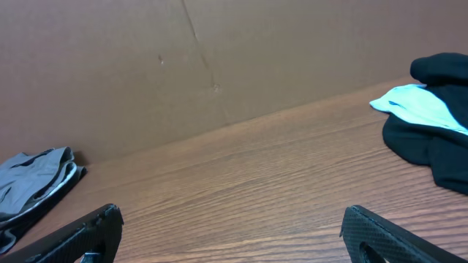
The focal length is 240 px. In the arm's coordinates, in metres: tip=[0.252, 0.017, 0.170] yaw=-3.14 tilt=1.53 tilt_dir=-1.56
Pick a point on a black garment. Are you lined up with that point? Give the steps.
Black garment: at (433, 146)
Where the gripper would land if lowered straight down: below the image
Gap right in the image: about 0.227 m
Gap up in the image: about 0.207 m
Image right, in the arm's axes = (cos(yaw), sin(yaw)) = (cos(-3.14), sin(-3.14)) = (-1.000, -0.002)
Image up, in the arm's axes = (-sin(yaw), cos(yaw)) = (0.002, -1.000)
Move = gap right * image right + gap up * image up = 0.227 * (-1.000, -0.002) + 0.207 * (0.002, -1.000) = (-0.227, -0.207) m
New position = tip + move = (0.252, 0.017) + (-0.227, -0.207) = (0.025, -0.190) m
Distance to move = sqrt((-0.227)^2 + (-0.207)^2) = 0.307 m
Lined up (within 0.02 m)? 0.307 >= 0.02, so no
